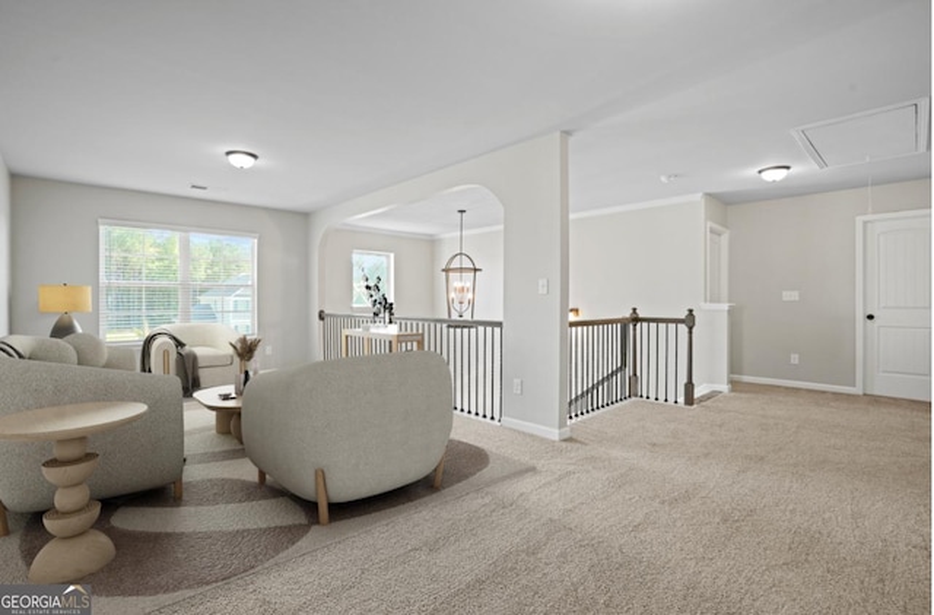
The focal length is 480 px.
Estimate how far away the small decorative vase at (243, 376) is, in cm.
345.7
